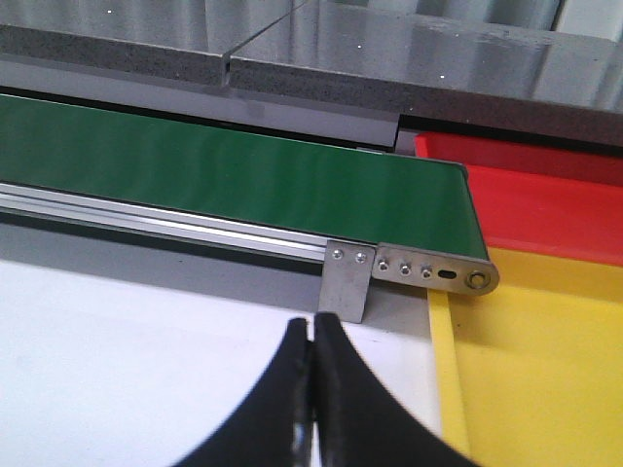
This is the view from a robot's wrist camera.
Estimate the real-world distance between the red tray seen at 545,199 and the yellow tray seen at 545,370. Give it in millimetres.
About 272 mm
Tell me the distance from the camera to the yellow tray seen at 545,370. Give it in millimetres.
About 327 mm
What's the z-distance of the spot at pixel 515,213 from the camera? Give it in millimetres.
About 511 mm
